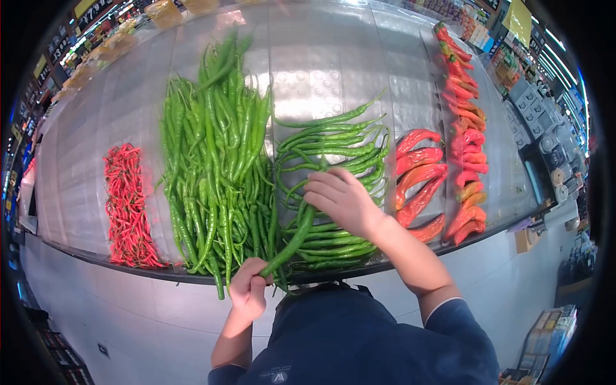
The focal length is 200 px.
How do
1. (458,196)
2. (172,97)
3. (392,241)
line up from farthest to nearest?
1. (458,196)
2. (172,97)
3. (392,241)

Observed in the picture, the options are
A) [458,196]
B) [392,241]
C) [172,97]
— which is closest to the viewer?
[392,241]

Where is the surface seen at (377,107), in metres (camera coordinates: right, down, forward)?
(0.195, -0.242, 0.469)

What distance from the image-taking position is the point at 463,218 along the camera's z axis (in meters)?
0.499

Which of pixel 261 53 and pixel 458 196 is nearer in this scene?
pixel 261 53

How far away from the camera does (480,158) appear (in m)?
0.498

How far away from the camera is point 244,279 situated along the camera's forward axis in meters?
0.262

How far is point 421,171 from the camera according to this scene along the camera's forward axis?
489 millimetres

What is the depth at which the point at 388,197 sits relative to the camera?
49.0 centimetres

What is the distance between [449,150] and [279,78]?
0.541 metres

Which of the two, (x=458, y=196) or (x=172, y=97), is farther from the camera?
(x=458, y=196)

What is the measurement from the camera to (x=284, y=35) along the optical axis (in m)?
0.410

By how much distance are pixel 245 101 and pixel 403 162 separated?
1.452ft

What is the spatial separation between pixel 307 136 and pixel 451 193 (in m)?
0.479

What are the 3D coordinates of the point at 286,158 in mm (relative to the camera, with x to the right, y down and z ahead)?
(-45, -88, 451)

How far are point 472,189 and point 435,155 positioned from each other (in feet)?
0.698

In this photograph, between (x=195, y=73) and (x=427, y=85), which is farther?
(x=427, y=85)

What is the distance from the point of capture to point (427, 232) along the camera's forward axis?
0.506 m

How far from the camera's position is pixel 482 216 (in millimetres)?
500

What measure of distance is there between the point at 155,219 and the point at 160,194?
83mm

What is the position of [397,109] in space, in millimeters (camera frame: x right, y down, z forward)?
(266, -252, 484)

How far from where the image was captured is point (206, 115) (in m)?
0.377

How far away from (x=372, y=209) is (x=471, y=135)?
535mm
